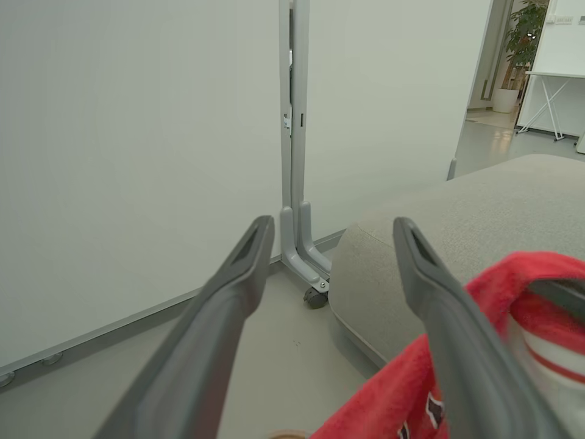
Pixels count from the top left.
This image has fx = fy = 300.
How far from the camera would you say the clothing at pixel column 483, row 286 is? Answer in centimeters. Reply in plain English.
The clothing at pixel column 483, row 286 lies at roughly 11.5 cm from the camera.
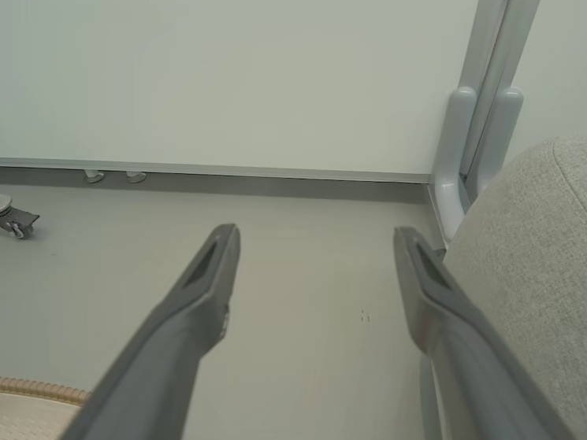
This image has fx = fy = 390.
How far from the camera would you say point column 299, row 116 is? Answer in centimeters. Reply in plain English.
Point column 299, row 116 lies at roughly 61.3 cm from the camera.
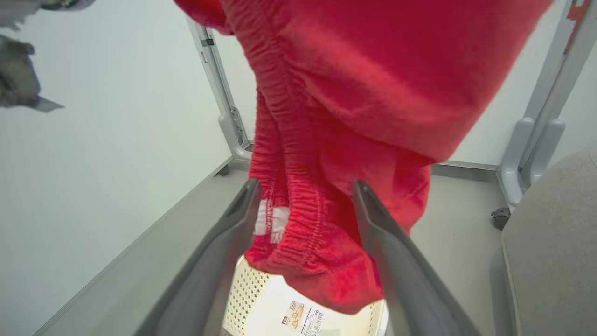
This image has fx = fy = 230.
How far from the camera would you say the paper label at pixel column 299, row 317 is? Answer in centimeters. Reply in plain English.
The paper label at pixel column 299, row 317 lies at roughly 49.2 cm from the camera.
